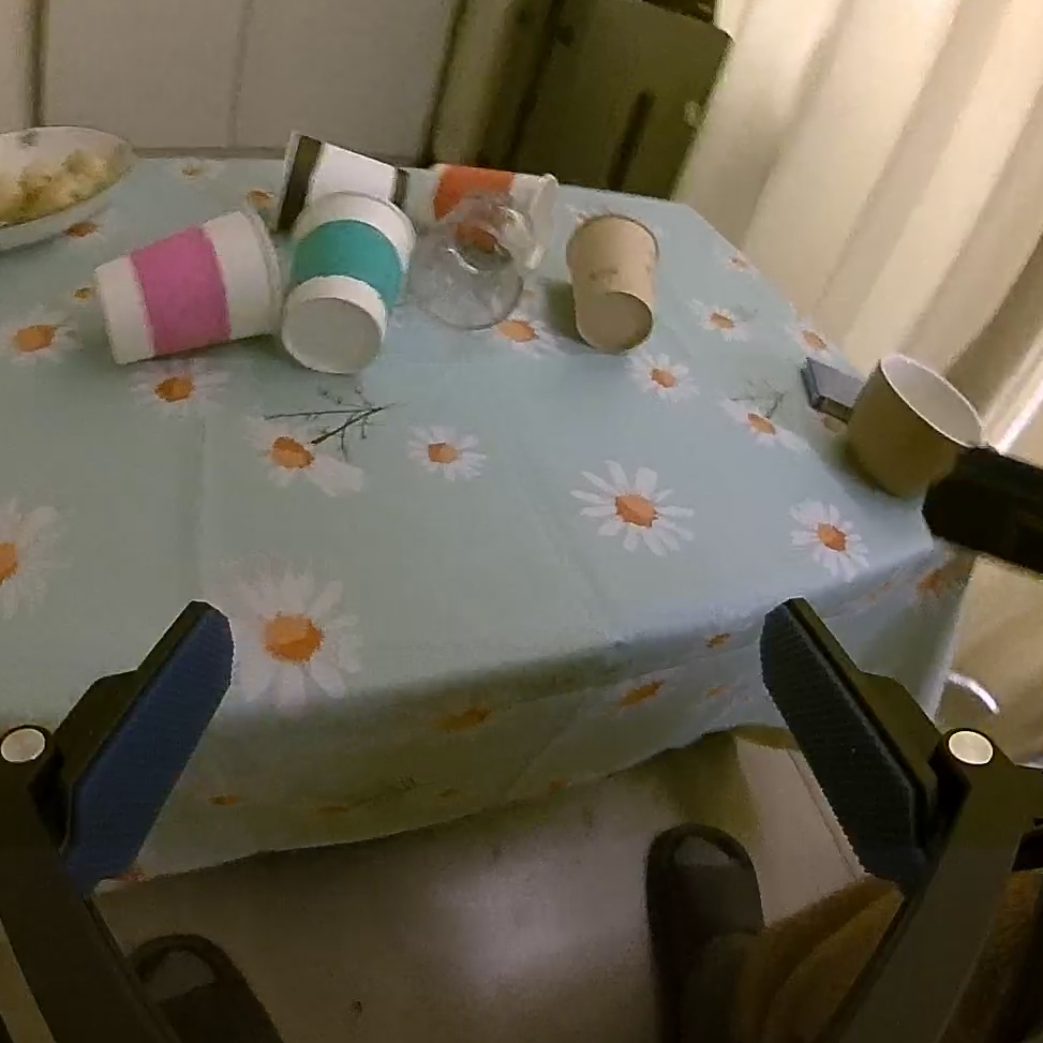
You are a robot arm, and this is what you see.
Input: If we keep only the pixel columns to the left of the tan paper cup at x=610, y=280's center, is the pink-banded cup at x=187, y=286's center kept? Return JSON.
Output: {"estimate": "yes"}
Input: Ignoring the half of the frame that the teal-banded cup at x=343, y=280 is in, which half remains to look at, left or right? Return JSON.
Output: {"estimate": "right"}
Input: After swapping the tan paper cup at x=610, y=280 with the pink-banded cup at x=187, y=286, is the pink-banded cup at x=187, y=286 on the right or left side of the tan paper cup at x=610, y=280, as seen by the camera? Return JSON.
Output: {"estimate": "right"}
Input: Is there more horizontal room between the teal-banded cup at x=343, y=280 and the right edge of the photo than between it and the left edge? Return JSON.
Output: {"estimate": "yes"}
